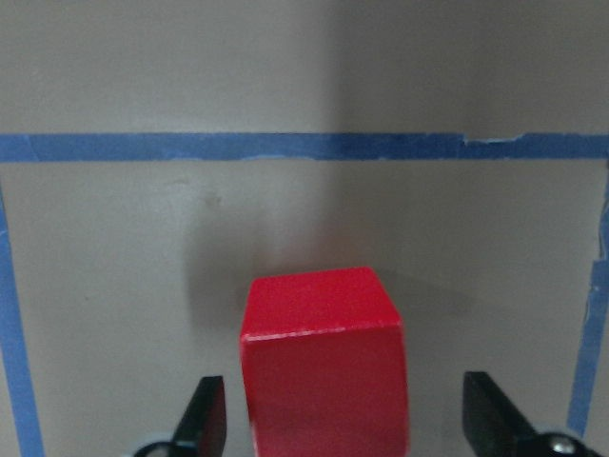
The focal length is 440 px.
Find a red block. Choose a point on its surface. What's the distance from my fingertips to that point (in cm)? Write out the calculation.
Where the fingertips would meet: pixel (341, 388), depth ≈ 16.0 cm
Red block: pixel (324, 361), depth ≈ 13.0 cm
Ahead = object depth − fingertip depth = 13.0 − 16.0 = -3.0 cm
Right of the fingertips ≈ -0.7 cm
Down from the fingertips ≈ -1.9 cm
Straight-line distance = √(ahead² + right² + down²) = √((-3.0)² + (-0.7)² + (-1.9)²) = 3.6 cm
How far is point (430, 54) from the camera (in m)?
0.158
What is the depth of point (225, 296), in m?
0.176
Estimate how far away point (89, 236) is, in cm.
16.7
